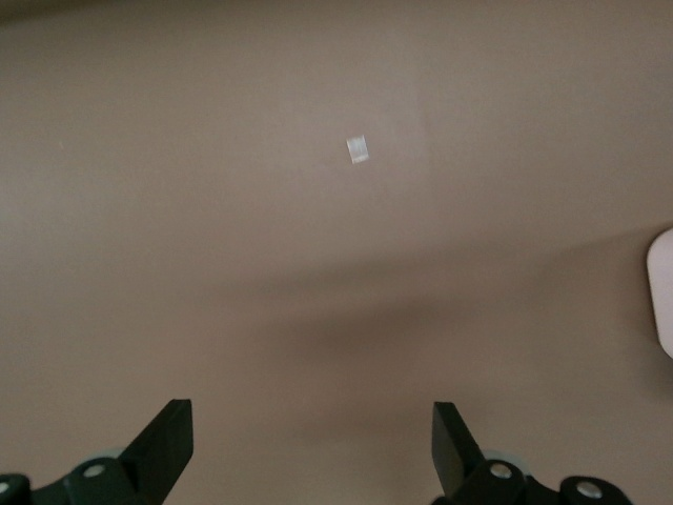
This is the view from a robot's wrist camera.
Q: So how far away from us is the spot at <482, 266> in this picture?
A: 57.9 centimeters.
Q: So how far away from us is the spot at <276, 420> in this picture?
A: 64.5 centimeters.
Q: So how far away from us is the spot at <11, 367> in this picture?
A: 65.4 centimeters.
